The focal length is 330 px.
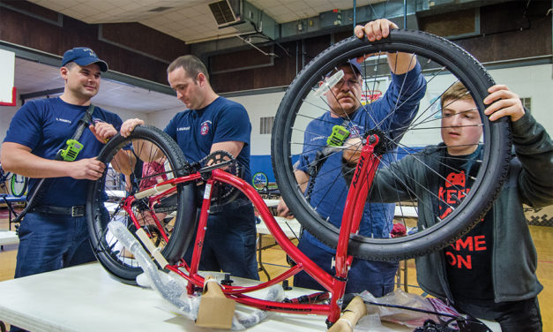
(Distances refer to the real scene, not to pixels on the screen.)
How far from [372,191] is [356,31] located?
0.52 meters

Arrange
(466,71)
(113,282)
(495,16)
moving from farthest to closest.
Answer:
(495,16)
(113,282)
(466,71)

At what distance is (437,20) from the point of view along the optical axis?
22.7ft

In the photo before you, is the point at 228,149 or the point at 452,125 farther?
the point at 228,149

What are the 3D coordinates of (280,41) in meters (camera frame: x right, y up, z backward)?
(0.09, 3.14, -8.38)

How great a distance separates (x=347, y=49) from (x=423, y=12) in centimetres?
684

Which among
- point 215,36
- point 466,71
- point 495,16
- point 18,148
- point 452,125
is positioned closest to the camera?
point 466,71

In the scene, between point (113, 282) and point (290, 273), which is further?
point (113, 282)

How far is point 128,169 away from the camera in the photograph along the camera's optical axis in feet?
5.82

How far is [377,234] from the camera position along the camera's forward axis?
54.7 inches

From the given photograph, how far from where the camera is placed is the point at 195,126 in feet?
5.47

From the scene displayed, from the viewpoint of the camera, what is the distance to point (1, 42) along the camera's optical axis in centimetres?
626

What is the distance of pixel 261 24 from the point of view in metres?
7.33

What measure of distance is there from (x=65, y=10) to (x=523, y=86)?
9372 mm

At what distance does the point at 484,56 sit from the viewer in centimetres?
679

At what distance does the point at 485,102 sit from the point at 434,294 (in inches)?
24.8

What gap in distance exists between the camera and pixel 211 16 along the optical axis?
7941mm

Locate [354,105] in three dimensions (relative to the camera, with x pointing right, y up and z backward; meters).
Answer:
(0.36, 0.28, -1.51)

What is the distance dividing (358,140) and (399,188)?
0.25m

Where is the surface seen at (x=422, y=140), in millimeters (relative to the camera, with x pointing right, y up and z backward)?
(3136, 542, -7129)

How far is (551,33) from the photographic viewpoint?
247 inches

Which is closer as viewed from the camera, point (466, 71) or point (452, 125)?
point (466, 71)

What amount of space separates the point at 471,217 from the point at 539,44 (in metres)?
7.71
